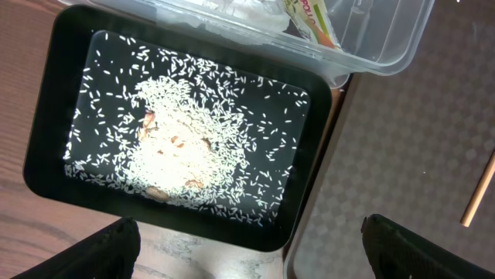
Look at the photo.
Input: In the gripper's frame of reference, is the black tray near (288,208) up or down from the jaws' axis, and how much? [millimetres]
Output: 122 down
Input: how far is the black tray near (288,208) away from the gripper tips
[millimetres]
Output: 199
